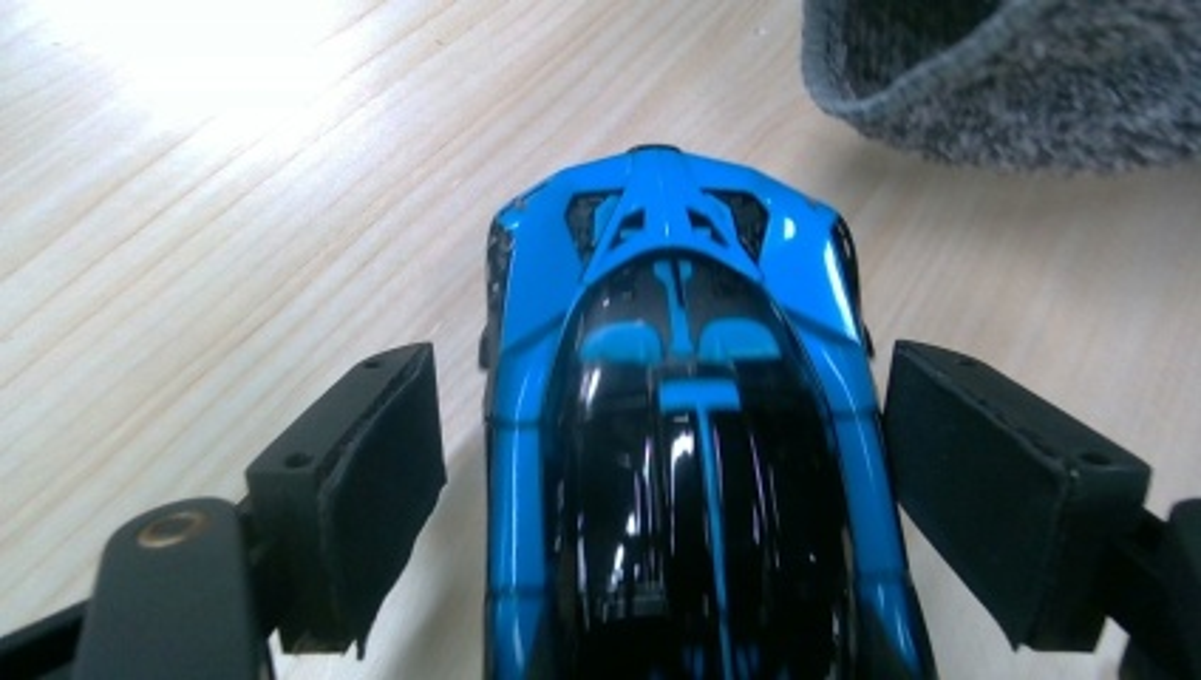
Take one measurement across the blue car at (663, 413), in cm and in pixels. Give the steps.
Real size ≈ 5.1 cm
Opposite edges: (486, 417), (877, 410)
Size in the image = sqrt((877 - 486)^2 + (417 - 410)^2) = 391 px
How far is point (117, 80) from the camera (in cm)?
15.6
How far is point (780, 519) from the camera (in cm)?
7.2
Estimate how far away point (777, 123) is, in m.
0.157
